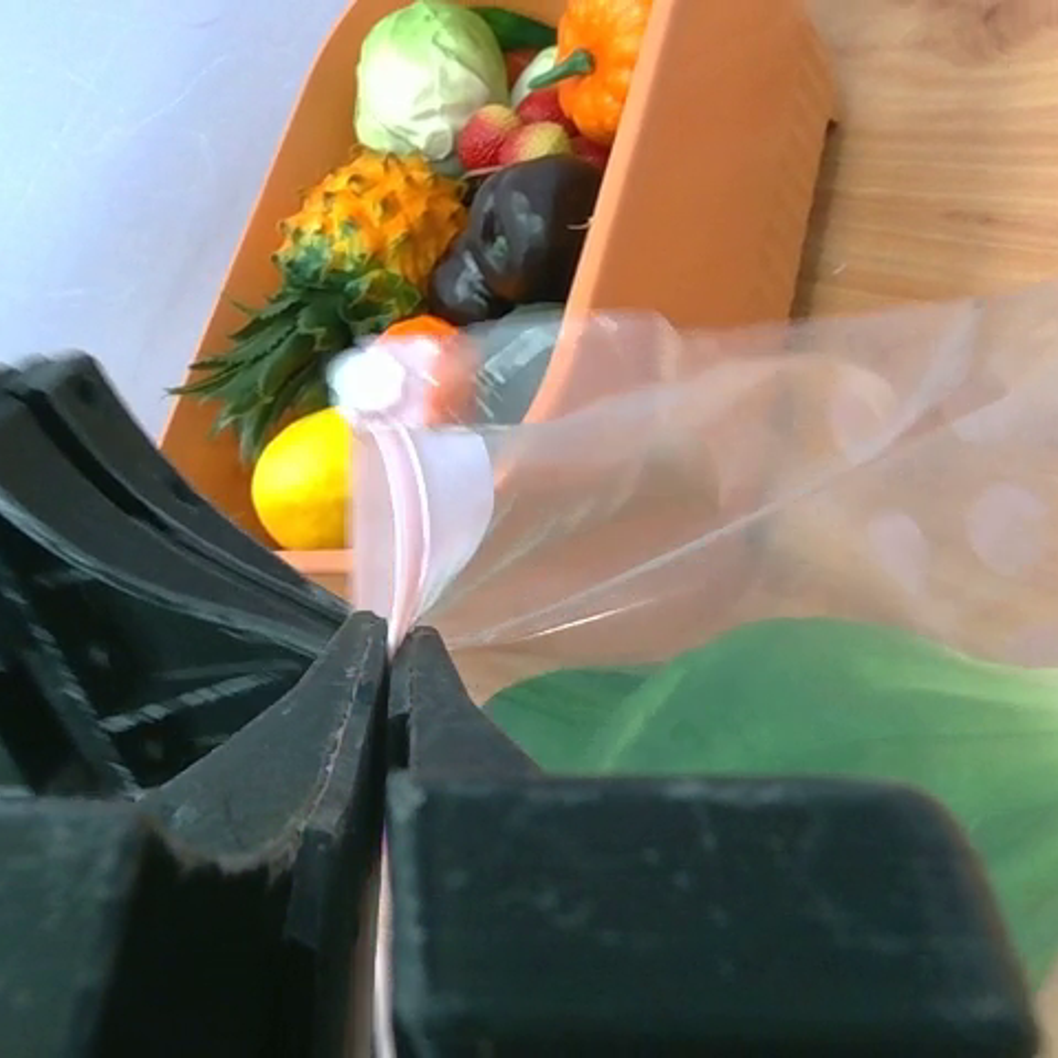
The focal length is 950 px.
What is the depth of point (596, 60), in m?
0.427
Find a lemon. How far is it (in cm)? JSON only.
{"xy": [300, 472], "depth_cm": 43.2}
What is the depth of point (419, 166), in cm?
49.4
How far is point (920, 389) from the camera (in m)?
0.349
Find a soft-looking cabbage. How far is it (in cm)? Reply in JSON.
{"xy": [430, 65], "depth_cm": 49.6}
